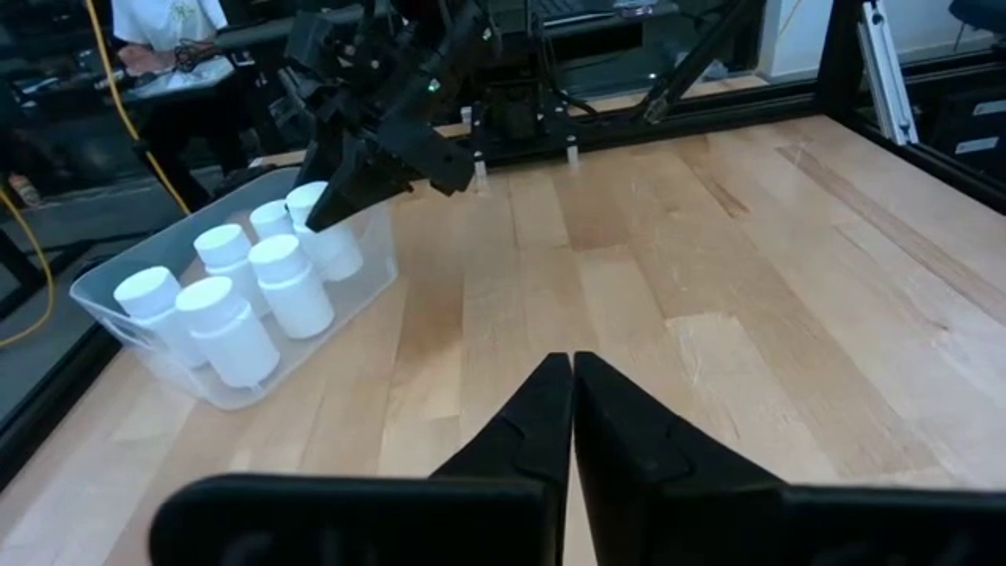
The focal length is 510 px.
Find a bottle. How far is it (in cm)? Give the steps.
Pixel: (291, 285)
Edges: (269, 240), (316, 334)
Size in the image = √((316 − 269)² + (334 − 240)²) = 105 px
Physical size ≈ 7.4 cm
Depth = focal length × physical size ÷ size in the image = 510 × 7.4 ÷ 105 = 35.9 cm
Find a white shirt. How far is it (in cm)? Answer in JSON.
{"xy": [151, 22], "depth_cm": 180.9}
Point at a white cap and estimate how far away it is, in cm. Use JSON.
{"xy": [145, 293], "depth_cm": 33.8}
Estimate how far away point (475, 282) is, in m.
0.413
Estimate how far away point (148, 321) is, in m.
0.333
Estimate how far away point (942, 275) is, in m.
0.337
